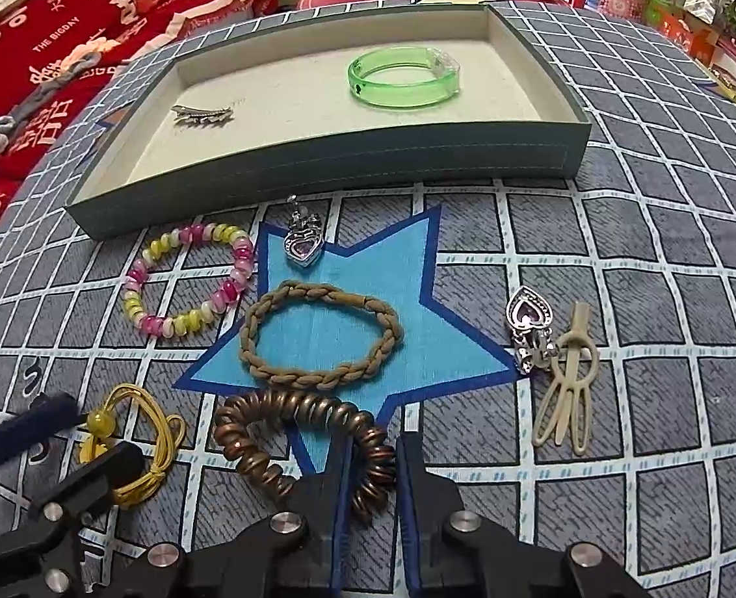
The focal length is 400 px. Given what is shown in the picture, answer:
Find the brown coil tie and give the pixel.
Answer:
[303,441]

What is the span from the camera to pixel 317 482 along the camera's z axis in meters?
0.09

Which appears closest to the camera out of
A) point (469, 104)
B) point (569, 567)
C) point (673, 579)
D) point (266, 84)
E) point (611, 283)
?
point (569, 567)

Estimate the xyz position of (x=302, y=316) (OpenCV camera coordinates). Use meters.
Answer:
(-0.026, 0.007, 0.159)

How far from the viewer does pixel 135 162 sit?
0.838ft

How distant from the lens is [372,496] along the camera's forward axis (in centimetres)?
11.4

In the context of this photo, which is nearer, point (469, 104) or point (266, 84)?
point (469, 104)

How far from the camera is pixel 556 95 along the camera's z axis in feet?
0.61

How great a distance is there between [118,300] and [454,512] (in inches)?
7.47

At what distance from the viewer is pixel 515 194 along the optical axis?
0.18 m

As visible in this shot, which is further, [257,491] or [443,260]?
[443,260]

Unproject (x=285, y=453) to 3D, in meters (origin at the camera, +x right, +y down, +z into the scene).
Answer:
(-0.029, 0.053, 0.130)

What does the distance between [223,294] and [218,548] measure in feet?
0.38

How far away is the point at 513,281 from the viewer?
15.5 cm

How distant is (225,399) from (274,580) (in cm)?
9.5

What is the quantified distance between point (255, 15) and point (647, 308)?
2453 mm

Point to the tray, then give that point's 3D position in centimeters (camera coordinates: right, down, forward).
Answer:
(342, 159), at (-1.2, -6.5, 17.8)

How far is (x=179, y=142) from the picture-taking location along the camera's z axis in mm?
254

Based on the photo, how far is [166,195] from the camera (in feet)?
0.62
